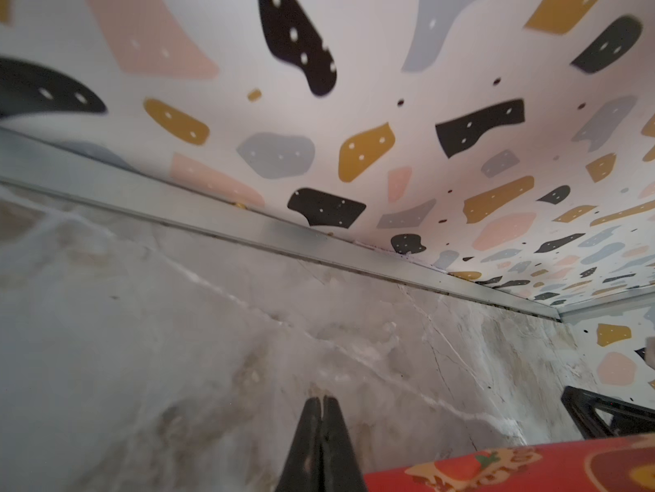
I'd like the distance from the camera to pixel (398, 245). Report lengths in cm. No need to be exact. Roughly 26 cm.
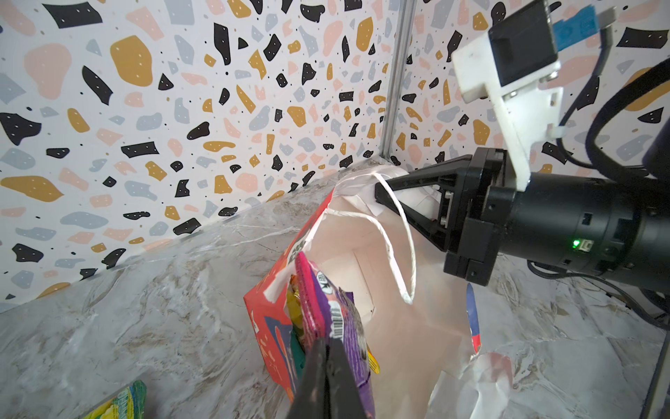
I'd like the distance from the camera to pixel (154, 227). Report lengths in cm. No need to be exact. Roughly 53 cm.
